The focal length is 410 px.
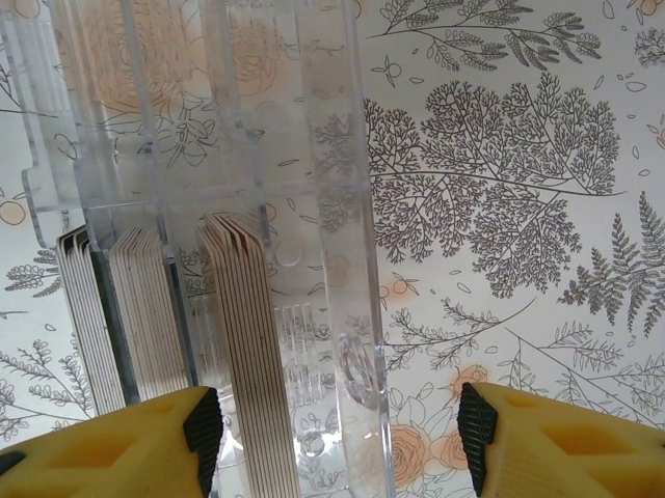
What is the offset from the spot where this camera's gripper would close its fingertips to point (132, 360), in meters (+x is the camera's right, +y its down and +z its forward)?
(-0.052, -0.008, 0.007)

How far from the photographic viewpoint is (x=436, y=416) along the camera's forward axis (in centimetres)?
21.2

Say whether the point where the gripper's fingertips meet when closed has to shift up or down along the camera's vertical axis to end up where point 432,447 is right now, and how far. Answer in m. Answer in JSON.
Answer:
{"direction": "down", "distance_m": 0.071}

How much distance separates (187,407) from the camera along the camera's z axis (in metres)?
0.079

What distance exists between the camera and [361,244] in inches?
7.34

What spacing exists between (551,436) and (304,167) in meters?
0.135

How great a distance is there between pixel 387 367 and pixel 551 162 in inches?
5.08

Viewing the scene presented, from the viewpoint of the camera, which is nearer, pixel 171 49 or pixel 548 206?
pixel 171 49

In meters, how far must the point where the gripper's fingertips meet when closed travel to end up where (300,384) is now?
0.107

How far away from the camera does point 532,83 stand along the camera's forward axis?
18.7 centimetres

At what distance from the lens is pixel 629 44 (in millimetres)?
193

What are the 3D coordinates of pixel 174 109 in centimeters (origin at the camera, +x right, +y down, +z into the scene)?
(-6.5, -5.6, 16.2)

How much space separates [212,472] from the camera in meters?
0.089

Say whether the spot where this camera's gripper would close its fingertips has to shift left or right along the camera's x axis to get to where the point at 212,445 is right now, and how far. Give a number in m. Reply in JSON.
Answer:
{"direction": "left", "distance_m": 0.028}

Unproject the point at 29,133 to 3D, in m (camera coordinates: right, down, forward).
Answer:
(-0.117, -0.044, 0.154)

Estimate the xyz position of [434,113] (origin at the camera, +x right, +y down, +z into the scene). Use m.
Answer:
(0.045, -0.061, 0.182)

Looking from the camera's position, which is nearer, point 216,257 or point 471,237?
point 216,257

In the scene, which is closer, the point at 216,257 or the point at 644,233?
the point at 216,257

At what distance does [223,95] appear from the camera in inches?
6.46

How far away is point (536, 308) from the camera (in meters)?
0.211

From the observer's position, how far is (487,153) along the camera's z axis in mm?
190

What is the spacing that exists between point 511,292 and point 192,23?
0.621 feet

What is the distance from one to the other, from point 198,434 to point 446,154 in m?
0.154

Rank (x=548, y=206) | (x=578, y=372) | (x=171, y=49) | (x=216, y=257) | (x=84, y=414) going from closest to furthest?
(x=216, y=257)
(x=171, y=49)
(x=84, y=414)
(x=548, y=206)
(x=578, y=372)

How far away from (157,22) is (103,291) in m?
0.107

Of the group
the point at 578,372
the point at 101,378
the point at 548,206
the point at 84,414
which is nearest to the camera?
the point at 101,378

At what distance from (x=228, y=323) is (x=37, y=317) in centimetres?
13.4
